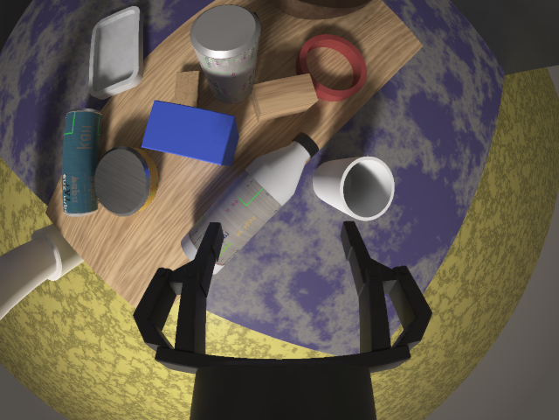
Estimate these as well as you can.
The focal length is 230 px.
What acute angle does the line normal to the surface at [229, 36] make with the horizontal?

90°

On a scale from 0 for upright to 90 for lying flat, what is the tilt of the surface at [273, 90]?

90°

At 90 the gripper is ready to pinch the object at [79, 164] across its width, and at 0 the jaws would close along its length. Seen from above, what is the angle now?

84°

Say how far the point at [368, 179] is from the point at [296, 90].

12.9 cm

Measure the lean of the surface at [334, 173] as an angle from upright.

1°

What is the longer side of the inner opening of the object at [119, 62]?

12.4 cm

